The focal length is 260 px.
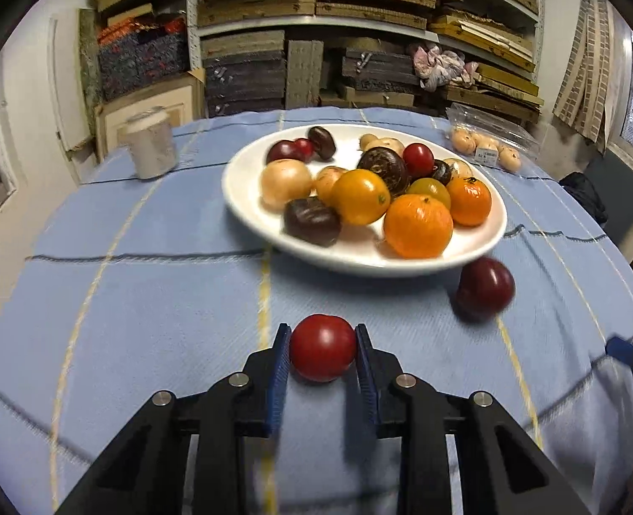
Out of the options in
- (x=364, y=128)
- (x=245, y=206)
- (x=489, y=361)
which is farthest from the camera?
(x=364, y=128)

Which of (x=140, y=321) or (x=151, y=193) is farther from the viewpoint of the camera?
(x=151, y=193)

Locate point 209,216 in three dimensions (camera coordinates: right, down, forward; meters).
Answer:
(-0.097, -0.038, 0.221)

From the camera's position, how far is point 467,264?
0.14m

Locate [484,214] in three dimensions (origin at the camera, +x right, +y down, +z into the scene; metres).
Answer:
(0.142, -0.037, 0.184)

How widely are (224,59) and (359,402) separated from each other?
1349mm

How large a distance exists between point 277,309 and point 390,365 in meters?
0.09

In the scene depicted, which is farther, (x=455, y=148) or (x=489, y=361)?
(x=455, y=148)

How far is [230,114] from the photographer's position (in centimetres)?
110.4

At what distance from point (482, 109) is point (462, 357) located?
1.46 m

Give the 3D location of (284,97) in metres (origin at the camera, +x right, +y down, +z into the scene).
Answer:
(-0.161, -0.786, 1.095)

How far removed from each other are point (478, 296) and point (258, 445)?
14.6cm

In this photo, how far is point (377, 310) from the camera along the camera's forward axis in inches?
6.14

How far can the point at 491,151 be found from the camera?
324 millimetres

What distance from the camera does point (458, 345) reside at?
0.14 metres

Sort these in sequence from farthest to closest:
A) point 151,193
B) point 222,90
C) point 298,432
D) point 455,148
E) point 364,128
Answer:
point 222,90
point 455,148
point 364,128
point 151,193
point 298,432

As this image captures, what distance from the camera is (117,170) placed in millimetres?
313

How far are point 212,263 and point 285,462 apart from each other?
0.14m

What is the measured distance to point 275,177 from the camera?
0.19 meters

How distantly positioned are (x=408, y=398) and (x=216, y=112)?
137.6cm

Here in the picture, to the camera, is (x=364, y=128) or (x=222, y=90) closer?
(x=364, y=128)

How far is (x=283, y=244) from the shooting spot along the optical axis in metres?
0.14

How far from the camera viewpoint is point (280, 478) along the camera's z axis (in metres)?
0.09
